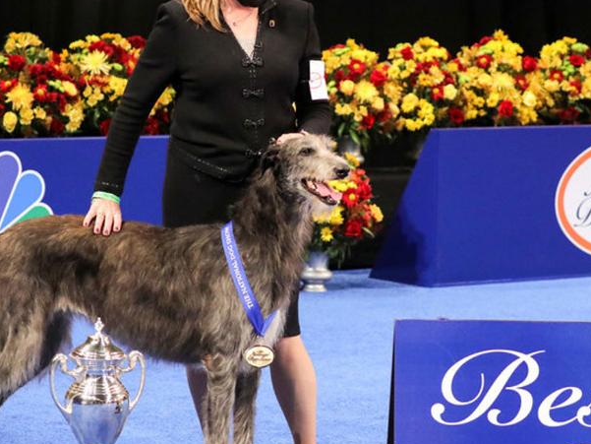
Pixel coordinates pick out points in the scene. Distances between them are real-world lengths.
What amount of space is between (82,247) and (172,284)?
1.06 feet

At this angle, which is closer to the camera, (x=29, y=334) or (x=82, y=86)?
(x=29, y=334)

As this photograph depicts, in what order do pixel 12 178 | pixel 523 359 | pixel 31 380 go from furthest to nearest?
pixel 12 178
pixel 31 380
pixel 523 359

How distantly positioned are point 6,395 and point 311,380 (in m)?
0.85

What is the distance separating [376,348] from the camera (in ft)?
43.5

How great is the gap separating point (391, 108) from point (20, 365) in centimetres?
766

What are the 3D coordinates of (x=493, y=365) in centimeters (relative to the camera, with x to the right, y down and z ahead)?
(45, 33, 752)

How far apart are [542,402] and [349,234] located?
27.5 ft

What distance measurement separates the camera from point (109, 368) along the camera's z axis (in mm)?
8342

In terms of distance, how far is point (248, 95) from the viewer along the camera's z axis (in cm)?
865

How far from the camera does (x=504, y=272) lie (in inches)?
654

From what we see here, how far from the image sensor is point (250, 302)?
8.43m

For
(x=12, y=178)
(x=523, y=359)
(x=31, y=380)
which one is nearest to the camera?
(x=523, y=359)

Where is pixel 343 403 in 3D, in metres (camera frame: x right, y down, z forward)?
(0.17, 0.63, 11.40)

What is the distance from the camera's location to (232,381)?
8.49m

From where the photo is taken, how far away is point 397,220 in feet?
54.5

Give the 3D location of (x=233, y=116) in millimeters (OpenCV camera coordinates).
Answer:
(-164, -278, 8671)

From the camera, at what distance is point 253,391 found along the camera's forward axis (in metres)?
8.71

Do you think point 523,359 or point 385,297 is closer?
point 523,359

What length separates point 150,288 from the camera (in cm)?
865

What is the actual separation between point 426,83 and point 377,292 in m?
1.29

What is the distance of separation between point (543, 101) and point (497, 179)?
0.97 meters
